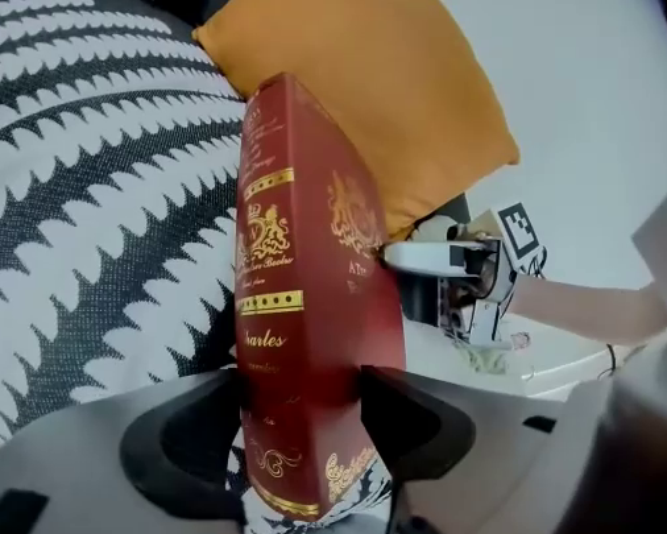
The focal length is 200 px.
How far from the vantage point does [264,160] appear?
9.3 centimetres

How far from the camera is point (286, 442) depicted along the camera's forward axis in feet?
0.200

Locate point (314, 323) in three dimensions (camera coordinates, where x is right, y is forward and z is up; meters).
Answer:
(-0.007, 0.076, -0.022)

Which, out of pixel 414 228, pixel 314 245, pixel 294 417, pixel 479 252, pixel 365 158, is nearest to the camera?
pixel 294 417

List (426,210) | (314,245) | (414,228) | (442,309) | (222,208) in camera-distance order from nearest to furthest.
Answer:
1. (314,245)
2. (222,208)
3. (442,309)
4. (426,210)
5. (414,228)

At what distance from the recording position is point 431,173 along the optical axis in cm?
29.3

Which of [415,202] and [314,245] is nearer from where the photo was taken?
[314,245]

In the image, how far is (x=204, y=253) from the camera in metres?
0.121

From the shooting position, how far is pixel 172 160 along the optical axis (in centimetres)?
11.6

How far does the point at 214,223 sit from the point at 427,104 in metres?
0.320

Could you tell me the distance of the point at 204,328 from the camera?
104mm

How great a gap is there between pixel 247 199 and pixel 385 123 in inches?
10.50

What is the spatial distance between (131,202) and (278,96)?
116mm

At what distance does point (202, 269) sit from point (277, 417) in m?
0.102

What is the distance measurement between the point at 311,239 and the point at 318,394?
6.5cm

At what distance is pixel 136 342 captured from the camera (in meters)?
0.072

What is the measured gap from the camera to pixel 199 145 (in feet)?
0.470

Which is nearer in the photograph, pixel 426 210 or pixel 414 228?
pixel 426 210

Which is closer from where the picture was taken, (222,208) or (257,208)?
(257,208)

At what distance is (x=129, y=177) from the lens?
8.5cm

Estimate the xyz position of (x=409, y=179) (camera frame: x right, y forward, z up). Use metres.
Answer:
(0.123, 0.301, 0.138)

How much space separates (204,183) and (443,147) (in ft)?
1.069

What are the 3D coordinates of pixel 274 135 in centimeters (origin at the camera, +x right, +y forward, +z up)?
(-3.0, 9.5, 7.3)
